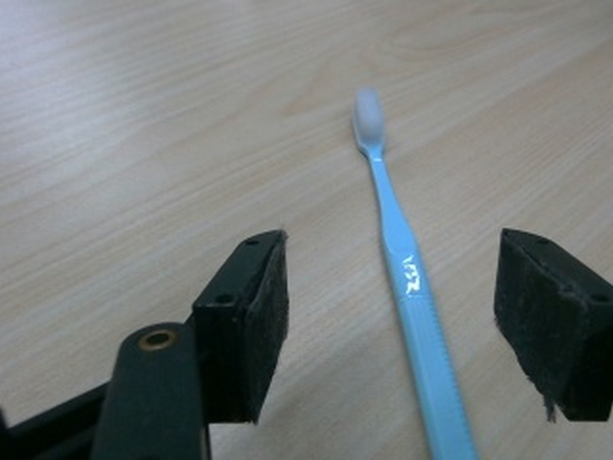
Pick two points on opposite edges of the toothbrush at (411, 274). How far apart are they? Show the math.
Real size ~ 1.2 cm
Edge pixels: (391, 280), (424, 271)
Size in the image = sqrt((424 - 391)**2 + (280 - 271)**2) = 34 px
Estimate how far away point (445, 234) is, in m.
0.165
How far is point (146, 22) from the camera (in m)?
0.227
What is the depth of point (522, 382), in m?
0.135
